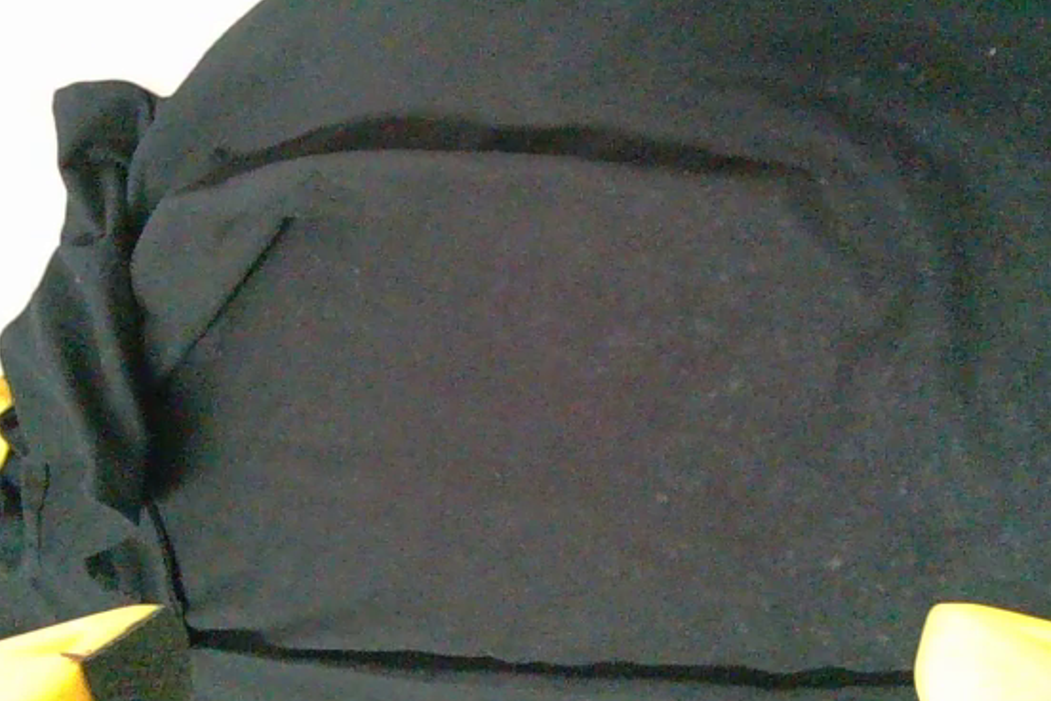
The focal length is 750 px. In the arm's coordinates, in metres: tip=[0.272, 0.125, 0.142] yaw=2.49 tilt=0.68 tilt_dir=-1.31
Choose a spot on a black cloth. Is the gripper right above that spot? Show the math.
Black cloth: pixel (614, 303)
Going straight down, the gripper lands at: (811, 467)
Gap right in the picture ≈ -0.059 m
Gap up in the picture ≈ 0.047 m
Picture right, in the arm's axes = (cos(yaw), sin(yaw)) = (cos(2.49), sin(2.49)) = (-0.795, 0.606)
Picture up, in the arm's axes = (-sin(yaw), cos(yaw)) = (-0.606, -0.795)
Move = gap right * picture right + gap up * picture up = -0.059 * (-0.795, 0.606) + 0.047 * (-0.606, -0.795) = (0.018, -0.073) m
Goal = tip + move = (0.272, 0.125) + (0.018, -0.073) = (0.290, 0.052) m
Distance to move = sqrt(0.018^2 + (-0.073)^2) = 0.075 m
Lined up (within 0.02 m)? 0.075 >= 0.02, so no
